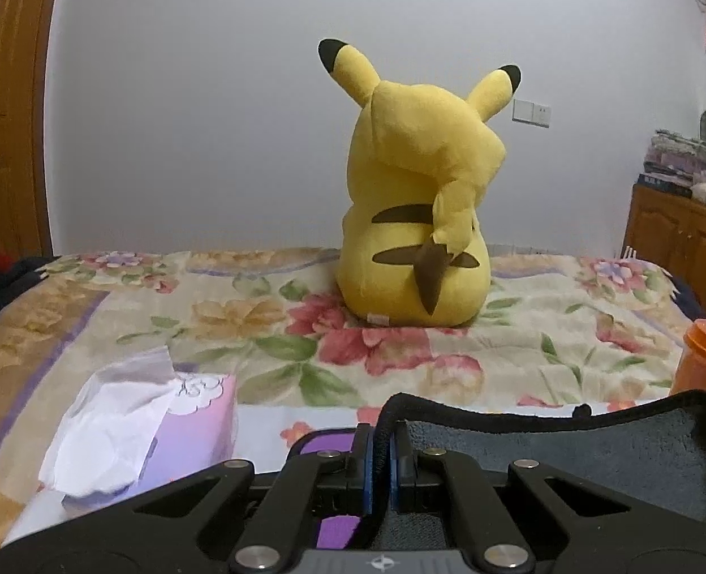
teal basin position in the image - teal basin not found
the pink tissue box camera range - 24.4 centimeters
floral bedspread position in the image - (551, 334)
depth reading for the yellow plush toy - 57.7 centimeters
